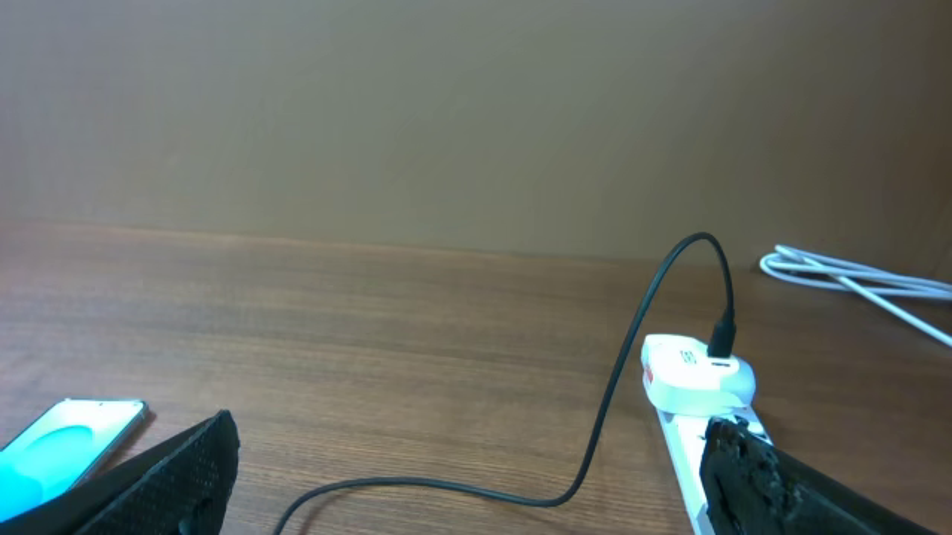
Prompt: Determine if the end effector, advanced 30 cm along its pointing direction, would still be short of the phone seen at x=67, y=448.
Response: no

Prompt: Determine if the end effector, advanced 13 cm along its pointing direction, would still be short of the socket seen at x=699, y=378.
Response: yes

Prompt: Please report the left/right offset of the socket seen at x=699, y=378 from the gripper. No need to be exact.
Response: To line the gripper up with the socket seen at x=699, y=378, it needs to move 15 cm to the right.

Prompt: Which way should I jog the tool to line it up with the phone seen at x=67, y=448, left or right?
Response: To grasp the phone seen at x=67, y=448, the jaws have to slide left.

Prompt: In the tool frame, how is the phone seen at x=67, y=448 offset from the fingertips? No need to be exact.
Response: The hand-frame displacement from the fingertips to the phone seen at x=67, y=448 is 27 cm to the left, 17 cm down and 16 cm forward.

